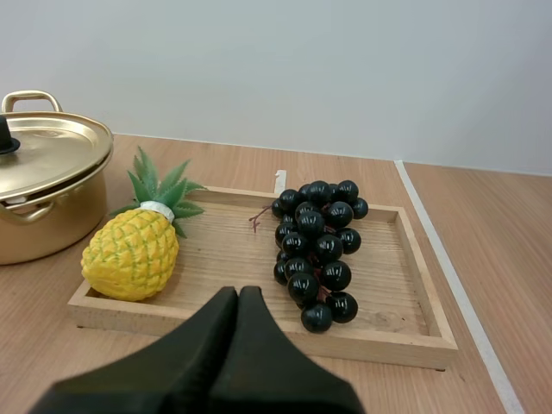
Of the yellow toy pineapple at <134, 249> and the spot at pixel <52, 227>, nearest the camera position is the yellow toy pineapple at <134, 249>.
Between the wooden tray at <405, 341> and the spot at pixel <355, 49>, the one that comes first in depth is the wooden tray at <405, 341>.
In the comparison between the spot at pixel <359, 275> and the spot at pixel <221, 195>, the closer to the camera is the spot at pixel <359, 275>.
